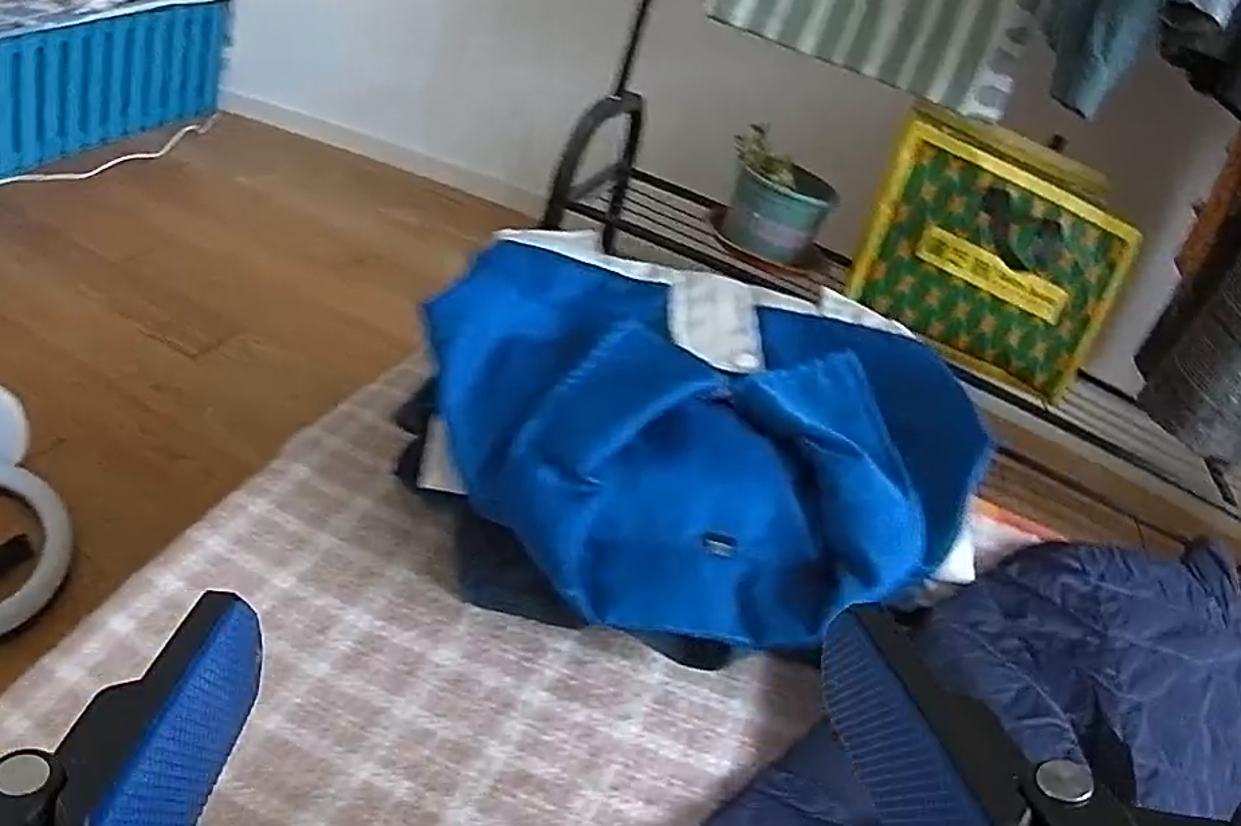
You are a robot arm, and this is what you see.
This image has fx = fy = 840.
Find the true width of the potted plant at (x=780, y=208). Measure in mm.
130
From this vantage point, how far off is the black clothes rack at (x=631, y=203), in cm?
133.5
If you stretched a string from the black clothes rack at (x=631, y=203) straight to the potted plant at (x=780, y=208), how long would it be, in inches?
12.9
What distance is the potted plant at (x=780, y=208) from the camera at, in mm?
1062
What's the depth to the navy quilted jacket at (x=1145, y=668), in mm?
432
